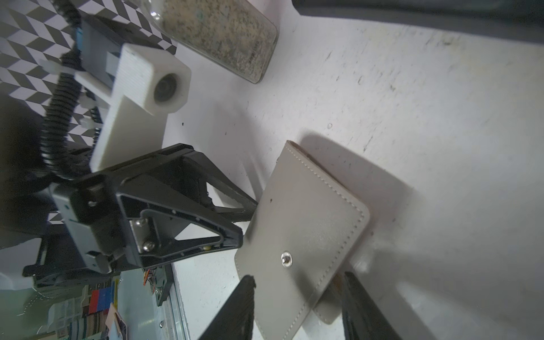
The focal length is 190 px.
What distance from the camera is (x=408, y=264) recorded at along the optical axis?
0.085 m

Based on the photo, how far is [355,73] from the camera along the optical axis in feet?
0.359

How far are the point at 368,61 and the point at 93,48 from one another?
15.7cm

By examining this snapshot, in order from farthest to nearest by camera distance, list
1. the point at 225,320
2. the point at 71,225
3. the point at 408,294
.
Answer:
the point at 71,225 → the point at 408,294 → the point at 225,320

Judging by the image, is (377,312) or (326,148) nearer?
(377,312)

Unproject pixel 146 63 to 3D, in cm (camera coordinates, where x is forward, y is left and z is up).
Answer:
(10.5, 7.9, 6.0)

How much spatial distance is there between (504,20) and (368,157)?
6.2 centimetres

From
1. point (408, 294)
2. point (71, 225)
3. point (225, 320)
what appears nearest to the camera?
point (225, 320)

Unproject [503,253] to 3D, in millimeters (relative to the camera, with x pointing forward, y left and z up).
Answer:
(66, -74, -24)

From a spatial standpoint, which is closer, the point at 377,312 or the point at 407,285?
the point at 377,312

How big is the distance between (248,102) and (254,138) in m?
0.040

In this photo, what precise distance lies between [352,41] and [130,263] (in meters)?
0.213

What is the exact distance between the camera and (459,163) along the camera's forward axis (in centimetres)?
7.5

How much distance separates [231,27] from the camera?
14.4 centimetres

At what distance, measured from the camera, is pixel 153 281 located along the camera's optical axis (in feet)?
1.216

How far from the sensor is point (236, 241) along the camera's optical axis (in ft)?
0.462

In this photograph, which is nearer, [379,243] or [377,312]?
[377,312]

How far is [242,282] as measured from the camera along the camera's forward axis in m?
0.084

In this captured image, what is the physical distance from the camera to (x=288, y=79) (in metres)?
0.152

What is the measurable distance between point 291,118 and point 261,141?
0.038 m

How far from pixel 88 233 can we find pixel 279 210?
0.119m

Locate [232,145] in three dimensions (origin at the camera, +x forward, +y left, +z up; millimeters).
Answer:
(206, 62, 33)

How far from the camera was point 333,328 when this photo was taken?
0.344 feet
